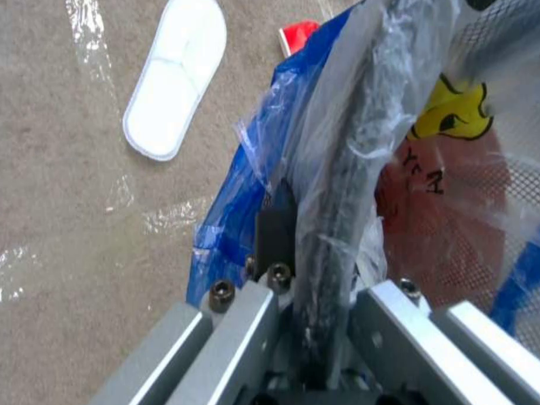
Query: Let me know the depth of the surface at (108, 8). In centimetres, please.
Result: 43
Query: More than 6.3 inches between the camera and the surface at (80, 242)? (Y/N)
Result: Y
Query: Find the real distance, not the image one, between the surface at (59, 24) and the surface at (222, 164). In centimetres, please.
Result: 27
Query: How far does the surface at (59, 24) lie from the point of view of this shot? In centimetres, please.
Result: 39
